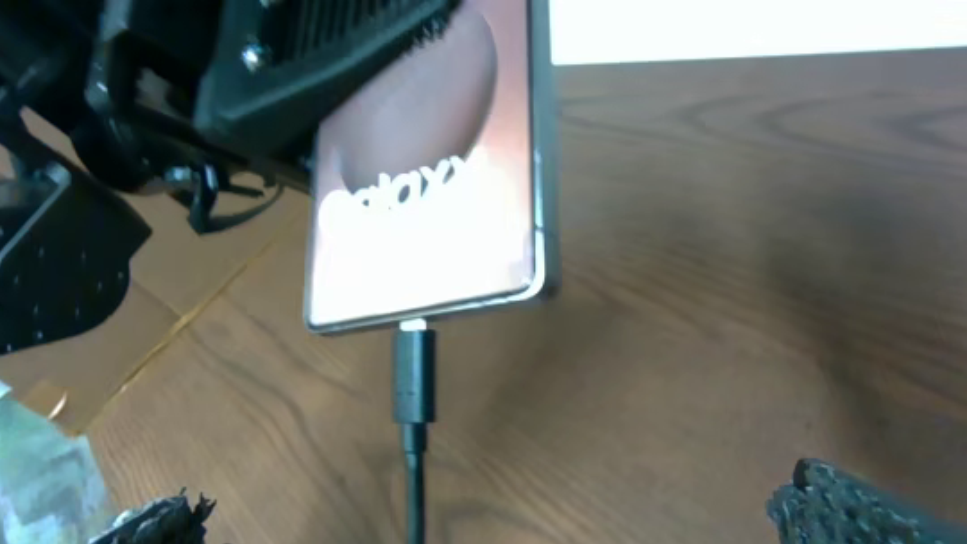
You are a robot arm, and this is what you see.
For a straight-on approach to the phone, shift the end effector 0.9 cm left and 4.9 cm up.
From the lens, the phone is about 14.3 cm away.
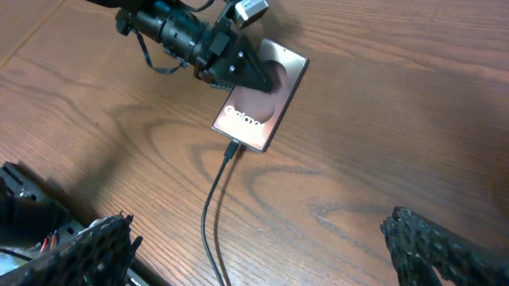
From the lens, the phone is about 35.7 cm away.
